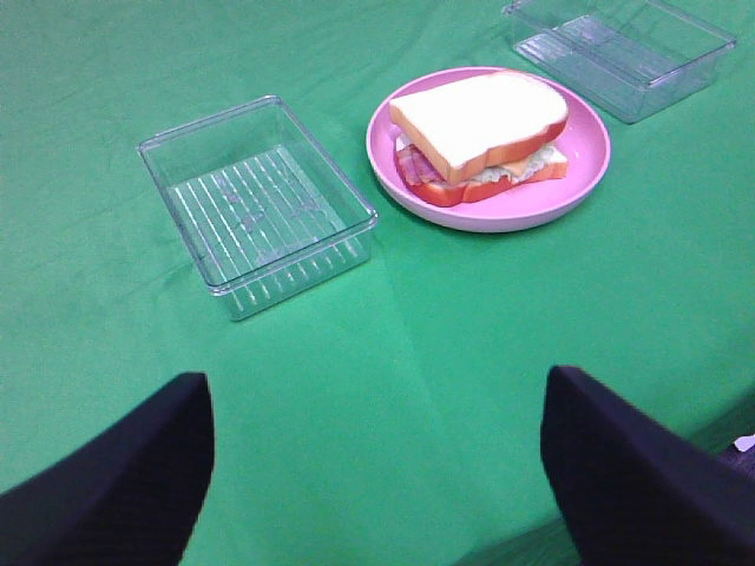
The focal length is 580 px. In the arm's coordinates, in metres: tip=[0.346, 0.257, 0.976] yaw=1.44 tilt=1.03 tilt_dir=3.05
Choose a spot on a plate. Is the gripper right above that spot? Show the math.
Plate: at (527, 205)
Where the gripper would land: below the image
Error right in the image ≈ 0.121 m
Error up in the image ≈ 0.290 m
Image right, in the arm's axes = (cos(yaw), sin(yaw)) = (cos(1.44), sin(1.44)) = (0.130, 0.991)
Image up, in the arm's axes = (-sin(yaw), cos(yaw)) = (-0.991, 0.130)
Move = error right × image right + error up × image up = 0.121 × (0.130, 0.991) + 0.290 × (-0.991, 0.130) = (-0.272, 0.158) m
Goal = tip + move = (0.346, 0.257) + (-0.272, 0.158) = (0.074, 0.415) m
Length of the move = √((-0.272)² + 0.158²) = 0.315 m
Lined up (within 0.02 m)? 0.315 ≥ 0.02, so no
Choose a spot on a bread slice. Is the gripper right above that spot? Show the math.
Bread slice: at (470, 124)
Where the gripper would land: below the image
Error right in the image ≈ 0.073 m
Error up in the image ≈ 0.341 m
Image right, in the arm's axes = (cos(yaw), sin(yaw)) = (cos(1.44), sin(1.44)) = (0.130, 0.991)
Image up, in the arm's axes = (-sin(yaw), cos(yaw)) = (-0.991, 0.130)
Move = error right × image right + error up × image up = 0.073 × (0.130, 0.991) + 0.341 × (-0.991, 0.130) = (-0.328, 0.117) m
Goal = tip + move = (0.346, 0.257) + (-0.328, 0.117) = (0.018, 0.374) m
Length of the move = √((-0.328)² + 0.117²) = 0.348 m
Lined up (within 0.02 m)? 0.348 ≥ 0.02, so no
